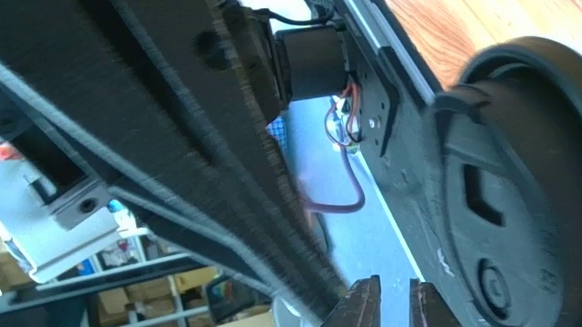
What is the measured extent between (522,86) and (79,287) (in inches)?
194.40

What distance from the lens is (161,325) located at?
5.02 m

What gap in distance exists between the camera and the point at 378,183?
542 mm

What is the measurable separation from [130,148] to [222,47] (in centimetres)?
3.1

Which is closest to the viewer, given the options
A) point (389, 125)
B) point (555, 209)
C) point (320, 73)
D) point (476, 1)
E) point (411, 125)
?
point (555, 209)

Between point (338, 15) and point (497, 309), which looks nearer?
point (497, 309)

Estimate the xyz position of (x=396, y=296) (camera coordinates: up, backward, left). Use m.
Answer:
(-0.127, -0.552, -0.101)

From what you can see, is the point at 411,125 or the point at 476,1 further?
the point at 411,125

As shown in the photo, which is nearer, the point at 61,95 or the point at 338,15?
the point at 61,95

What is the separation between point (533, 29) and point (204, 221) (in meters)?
0.22

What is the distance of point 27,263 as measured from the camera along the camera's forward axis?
86.6cm

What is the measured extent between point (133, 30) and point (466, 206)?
95mm

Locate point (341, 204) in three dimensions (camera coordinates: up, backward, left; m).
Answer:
(-0.047, -0.678, -0.060)

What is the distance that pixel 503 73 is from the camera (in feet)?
0.49

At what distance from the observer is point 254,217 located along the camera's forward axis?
0.482 ft

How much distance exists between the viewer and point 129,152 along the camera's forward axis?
0.14 metres

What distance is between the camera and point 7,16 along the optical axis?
128 mm

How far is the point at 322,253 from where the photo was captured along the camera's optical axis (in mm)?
152

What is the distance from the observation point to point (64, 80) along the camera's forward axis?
0.444 ft

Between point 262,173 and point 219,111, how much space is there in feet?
0.06

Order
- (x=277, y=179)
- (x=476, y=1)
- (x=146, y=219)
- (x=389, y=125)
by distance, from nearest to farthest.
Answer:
(x=277, y=179) → (x=146, y=219) → (x=476, y=1) → (x=389, y=125)

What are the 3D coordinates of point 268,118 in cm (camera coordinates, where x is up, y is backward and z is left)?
(1.5, -20.7, 0.6)
